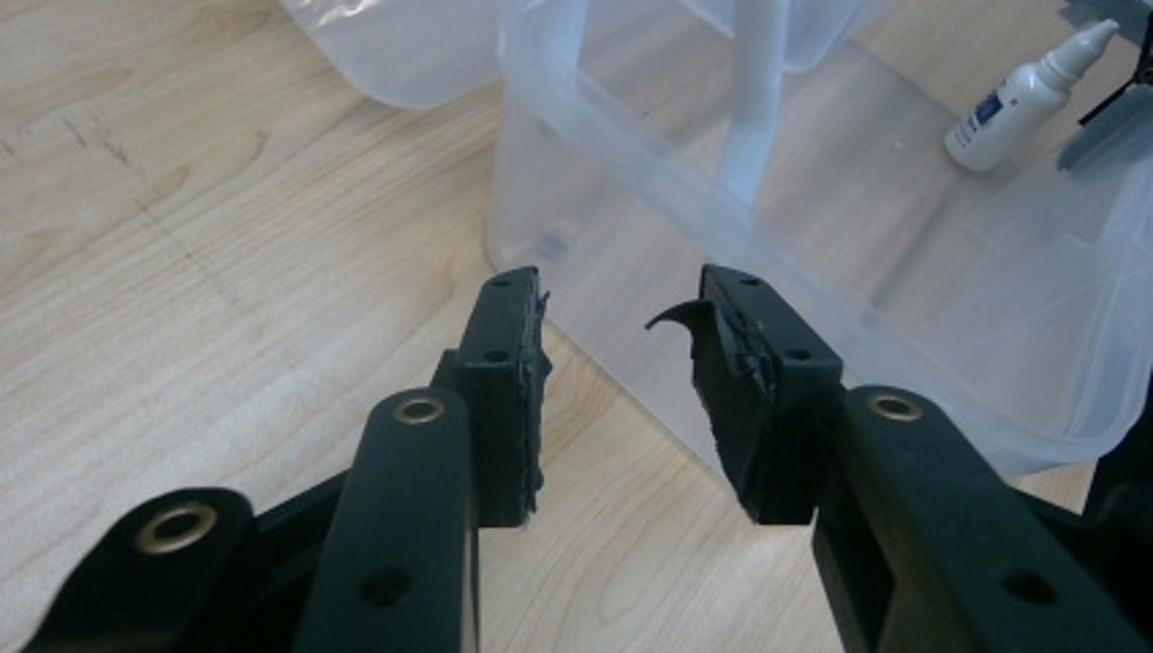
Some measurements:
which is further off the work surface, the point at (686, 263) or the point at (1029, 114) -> The point at (686, 263).
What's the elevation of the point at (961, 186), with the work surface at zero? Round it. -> 0 inches.
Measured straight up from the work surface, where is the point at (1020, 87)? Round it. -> 2 inches.
